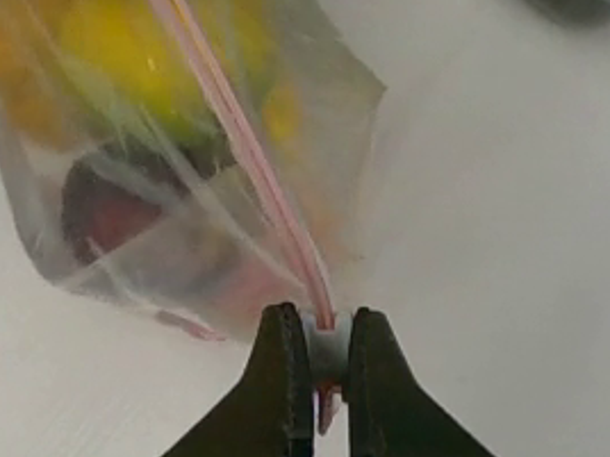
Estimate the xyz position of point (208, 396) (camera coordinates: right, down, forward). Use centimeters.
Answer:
(-4.5, 7.9, 42.1)

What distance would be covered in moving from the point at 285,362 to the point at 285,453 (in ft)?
0.096

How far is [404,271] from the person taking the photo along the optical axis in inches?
17.21

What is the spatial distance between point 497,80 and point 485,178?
55mm

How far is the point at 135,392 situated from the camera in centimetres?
42.1

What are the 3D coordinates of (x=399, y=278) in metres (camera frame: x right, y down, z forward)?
(0.046, 0.024, 0.436)

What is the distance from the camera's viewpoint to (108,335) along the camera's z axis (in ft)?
1.401

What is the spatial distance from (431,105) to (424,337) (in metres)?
0.120

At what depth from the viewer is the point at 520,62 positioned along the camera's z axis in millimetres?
466

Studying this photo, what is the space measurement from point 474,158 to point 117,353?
20.1 centimetres

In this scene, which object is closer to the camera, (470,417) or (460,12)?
(470,417)

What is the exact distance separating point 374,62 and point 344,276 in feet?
0.375

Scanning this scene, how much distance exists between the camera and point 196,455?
0.086m

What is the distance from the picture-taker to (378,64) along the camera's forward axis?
46.3 cm

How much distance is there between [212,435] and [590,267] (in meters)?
0.380

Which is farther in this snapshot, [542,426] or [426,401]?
[542,426]

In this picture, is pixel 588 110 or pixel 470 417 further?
pixel 588 110

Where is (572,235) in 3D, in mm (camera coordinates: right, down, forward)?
(135, 3, 444)

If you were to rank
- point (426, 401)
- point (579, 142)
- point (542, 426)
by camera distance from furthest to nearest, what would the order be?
1. point (579, 142)
2. point (542, 426)
3. point (426, 401)

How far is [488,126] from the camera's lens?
0.457 meters

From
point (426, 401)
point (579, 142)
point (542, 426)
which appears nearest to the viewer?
point (426, 401)

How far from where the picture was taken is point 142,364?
1.392 feet

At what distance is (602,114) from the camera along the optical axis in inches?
18.11
